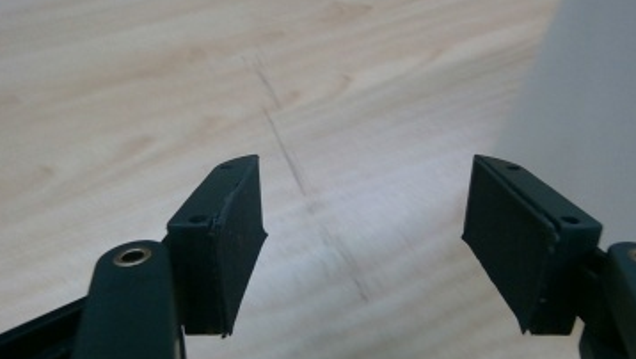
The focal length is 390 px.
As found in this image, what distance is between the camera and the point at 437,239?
0.17 meters

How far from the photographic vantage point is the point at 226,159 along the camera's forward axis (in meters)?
0.20

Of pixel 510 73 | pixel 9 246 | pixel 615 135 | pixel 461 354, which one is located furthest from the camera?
pixel 510 73

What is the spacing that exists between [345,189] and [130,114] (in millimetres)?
128

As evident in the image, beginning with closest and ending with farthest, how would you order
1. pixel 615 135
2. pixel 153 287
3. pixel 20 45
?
pixel 153 287 → pixel 615 135 → pixel 20 45

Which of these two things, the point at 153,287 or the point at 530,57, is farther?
the point at 530,57

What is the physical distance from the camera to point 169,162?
197 mm

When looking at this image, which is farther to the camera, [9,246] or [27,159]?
[27,159]

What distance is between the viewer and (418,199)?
7.09 inches

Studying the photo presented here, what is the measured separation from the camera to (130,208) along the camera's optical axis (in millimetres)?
182

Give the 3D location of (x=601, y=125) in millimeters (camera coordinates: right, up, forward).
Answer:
(155, 30, 203)

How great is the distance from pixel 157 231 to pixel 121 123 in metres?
0.07

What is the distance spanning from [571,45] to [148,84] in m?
0.27

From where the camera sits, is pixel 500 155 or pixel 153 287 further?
pixel 500 155

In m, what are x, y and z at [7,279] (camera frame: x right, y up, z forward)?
(-0.128, -0.042, 0.165)

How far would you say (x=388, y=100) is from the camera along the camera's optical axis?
218mm

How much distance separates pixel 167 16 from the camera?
10.63 inches

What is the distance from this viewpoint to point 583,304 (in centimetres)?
7.1

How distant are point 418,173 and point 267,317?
0.10 metres

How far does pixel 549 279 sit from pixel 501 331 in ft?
0.29

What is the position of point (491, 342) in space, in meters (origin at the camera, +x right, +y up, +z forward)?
(0.066, -0.062, 0.143)

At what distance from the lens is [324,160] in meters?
0.20

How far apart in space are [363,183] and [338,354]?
7.8 cm
